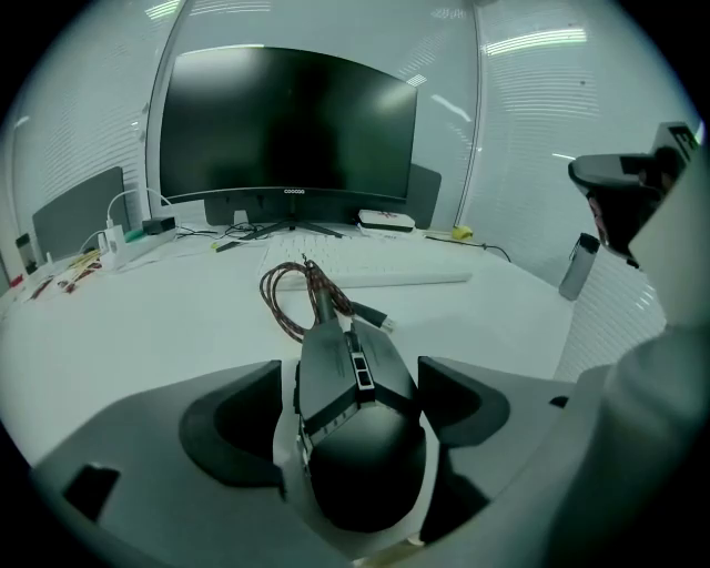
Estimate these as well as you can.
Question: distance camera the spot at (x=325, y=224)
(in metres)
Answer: 0.495

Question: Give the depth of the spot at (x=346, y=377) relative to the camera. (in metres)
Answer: 0.086

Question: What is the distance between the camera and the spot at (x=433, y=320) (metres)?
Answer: 0.187

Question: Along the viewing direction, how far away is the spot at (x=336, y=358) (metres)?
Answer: 0.096

